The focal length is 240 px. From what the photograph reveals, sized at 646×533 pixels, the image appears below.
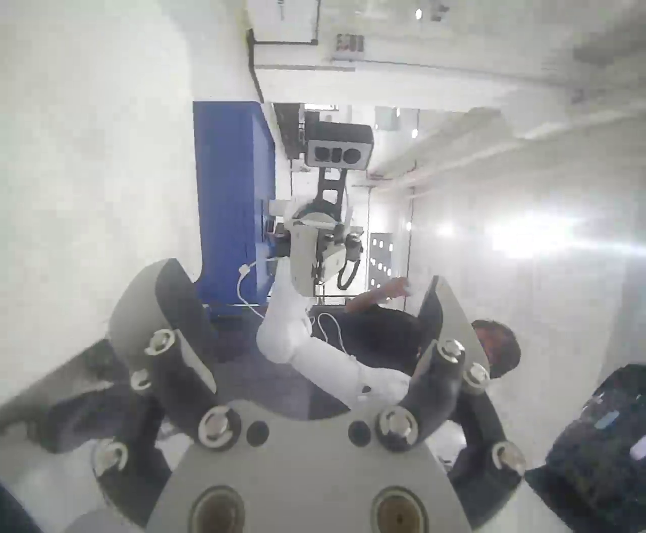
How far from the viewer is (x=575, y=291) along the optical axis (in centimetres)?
343.7

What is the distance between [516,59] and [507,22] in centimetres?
63.3

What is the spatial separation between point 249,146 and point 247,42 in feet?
15.890

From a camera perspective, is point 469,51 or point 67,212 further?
point 469,51

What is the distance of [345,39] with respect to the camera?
3.990 meters

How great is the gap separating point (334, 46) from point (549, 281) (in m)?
5.458

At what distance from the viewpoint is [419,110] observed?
6354mm

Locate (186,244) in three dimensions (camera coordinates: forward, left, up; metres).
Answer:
(0.610, 0.323, 0.058)

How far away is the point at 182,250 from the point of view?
0.594 m

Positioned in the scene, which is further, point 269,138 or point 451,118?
point 451,118

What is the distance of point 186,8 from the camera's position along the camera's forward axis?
6.282 ft

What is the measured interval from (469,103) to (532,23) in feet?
5.790

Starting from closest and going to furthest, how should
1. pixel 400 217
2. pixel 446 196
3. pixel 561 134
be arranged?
1. pixel 561 134
2. pixel 446 196
3. pixel 400 217

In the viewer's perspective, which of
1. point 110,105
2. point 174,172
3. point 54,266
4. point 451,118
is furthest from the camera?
point 451,118

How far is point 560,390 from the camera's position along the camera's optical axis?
11.282 feet

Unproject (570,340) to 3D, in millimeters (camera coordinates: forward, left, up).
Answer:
(3411, -3928, -1132)

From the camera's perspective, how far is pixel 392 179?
8.032 m

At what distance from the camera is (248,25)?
380.4 cm

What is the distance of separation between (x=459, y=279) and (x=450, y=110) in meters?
3.903

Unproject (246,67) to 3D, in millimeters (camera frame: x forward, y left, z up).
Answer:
(4059, 1167, 3465)

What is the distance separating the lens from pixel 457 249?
19.570 feet

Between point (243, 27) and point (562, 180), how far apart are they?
581.8cm

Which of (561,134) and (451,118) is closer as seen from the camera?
(561,134)
